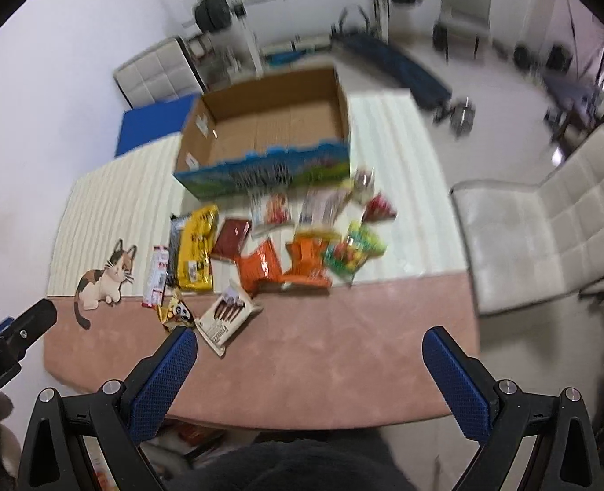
**Depth of the open cardboard box seen at (268, 132) from the viewer? In millimetres, please. No need to be exact. Reply in plain English.**
Looks like 604 mm.

**Depth of the spot at pixel (491, 401) from the viewer? In millimetres, please. No need to be exact. Reply in plain English.**
Looks like 58 mm.

**Depth of the red-white packet seen at (159, 275) from the viewer? In millimetres, please. No need to be exact. Reply in plain English.**
Looks like 527 mm.

**Depth of the yellow bag seen at (199, 249) from the viewer? In millimetres, please. No need to be exact. Reply in plain English.**
Looks like 495 mm.

**Depth of the spot at pixel (153, 116) from the viewer? In millimetres, please. No need to be exact. Reply in plain English.**
Looks like 1028 mm.

